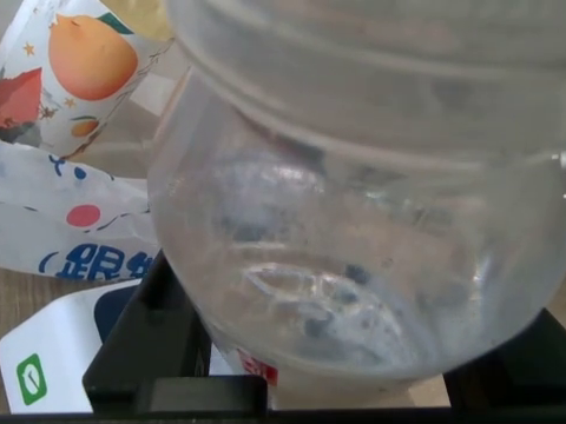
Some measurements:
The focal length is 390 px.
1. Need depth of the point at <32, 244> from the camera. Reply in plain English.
0.168 meters or so.
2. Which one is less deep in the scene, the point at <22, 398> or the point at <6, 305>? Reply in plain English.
The point at <22, 398> is nearer.
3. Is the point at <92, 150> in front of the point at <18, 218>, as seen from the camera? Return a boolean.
False
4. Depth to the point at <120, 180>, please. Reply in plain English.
About 0.181 meters.
